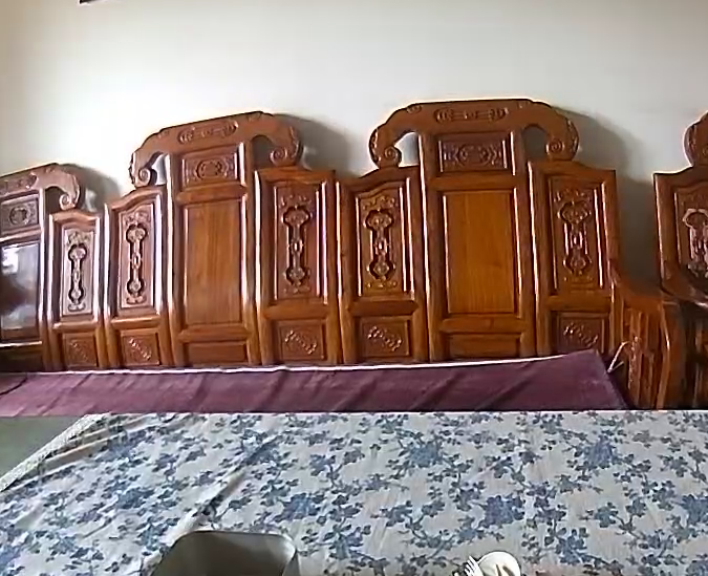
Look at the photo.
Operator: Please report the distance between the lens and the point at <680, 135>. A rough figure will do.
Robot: 5 ft
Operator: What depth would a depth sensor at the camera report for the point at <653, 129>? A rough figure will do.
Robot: 5 ft
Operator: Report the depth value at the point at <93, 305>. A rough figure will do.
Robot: 6 ft
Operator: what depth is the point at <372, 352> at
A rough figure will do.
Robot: 5 ft
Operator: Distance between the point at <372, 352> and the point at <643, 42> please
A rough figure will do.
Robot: 4 ft
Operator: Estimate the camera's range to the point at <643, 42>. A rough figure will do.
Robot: 5 ft
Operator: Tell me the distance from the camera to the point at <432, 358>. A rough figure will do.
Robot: 5 ft
